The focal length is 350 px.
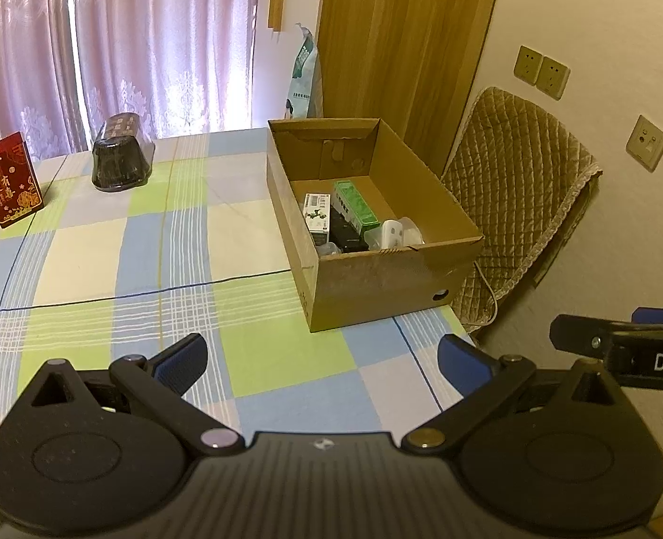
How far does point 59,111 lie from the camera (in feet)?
3.677

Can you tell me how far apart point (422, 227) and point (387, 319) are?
0.165 m

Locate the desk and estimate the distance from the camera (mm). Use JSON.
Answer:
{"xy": [95, 252], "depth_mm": 465}

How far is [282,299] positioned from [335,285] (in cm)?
11.5

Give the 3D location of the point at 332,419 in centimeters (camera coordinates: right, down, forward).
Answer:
(0.2, 16.3, 35.8)

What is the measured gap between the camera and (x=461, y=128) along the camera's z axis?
39.09 inches

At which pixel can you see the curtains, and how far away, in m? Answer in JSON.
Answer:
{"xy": [109, 44], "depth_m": 1.046}

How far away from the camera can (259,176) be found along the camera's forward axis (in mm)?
651

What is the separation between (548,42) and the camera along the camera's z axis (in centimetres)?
60.3

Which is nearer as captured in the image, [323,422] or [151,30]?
[323,422]

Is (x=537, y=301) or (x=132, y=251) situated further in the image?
(x=537, y=301)

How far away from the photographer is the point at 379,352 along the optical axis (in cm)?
42.4

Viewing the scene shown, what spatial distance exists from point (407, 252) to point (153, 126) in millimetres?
1543

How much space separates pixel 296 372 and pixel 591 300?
71.8 centimetres

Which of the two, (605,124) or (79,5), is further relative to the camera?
(79,5)

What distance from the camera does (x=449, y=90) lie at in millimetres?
892

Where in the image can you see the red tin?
(10, 181)

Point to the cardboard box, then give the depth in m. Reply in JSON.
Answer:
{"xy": [379, 276], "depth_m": 0.387}

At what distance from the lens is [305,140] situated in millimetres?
590

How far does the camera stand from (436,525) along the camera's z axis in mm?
41

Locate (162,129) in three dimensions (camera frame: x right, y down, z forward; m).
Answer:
(-0.805, -0.658, 1.452)
